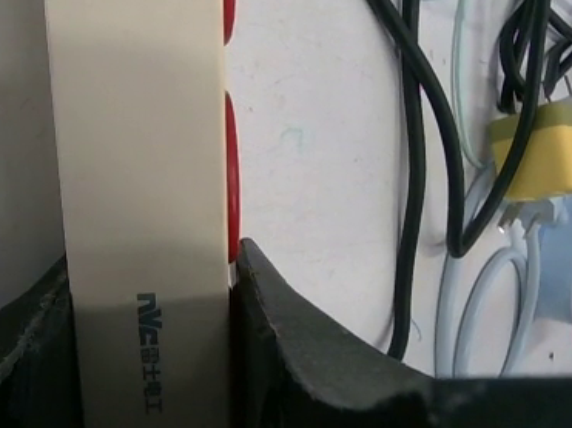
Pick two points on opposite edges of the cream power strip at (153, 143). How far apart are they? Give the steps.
Real span: about 2.6 cm
Endpoints: (57, 146), (223, 142)
Span in pixels = sqrt((223 - 57)^2 + (146 - 142)^2) = 166 px
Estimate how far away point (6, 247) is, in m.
0.138
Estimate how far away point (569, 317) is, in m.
0.419
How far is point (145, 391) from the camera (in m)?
0.107
